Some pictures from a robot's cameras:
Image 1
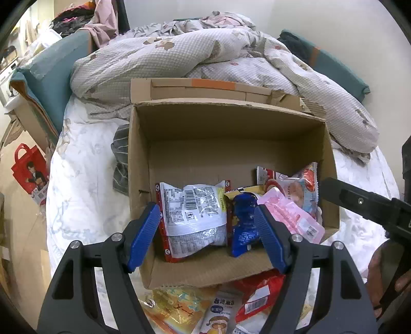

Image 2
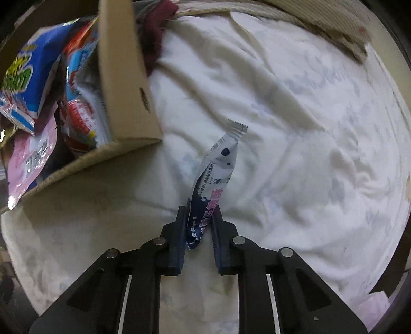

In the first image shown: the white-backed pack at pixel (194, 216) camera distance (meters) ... 0.188
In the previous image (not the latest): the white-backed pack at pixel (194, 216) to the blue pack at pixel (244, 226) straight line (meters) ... 0.069
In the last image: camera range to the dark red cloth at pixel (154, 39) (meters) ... 0.116
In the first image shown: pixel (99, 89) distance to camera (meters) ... 0.292
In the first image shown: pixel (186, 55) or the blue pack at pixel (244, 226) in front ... blue pack at pixel (244, 226)
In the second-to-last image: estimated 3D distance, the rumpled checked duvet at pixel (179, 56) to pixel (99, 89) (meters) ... 0.213
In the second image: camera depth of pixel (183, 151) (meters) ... 0.128
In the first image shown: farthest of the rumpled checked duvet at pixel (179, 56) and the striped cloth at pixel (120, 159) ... rumpled checked duvet
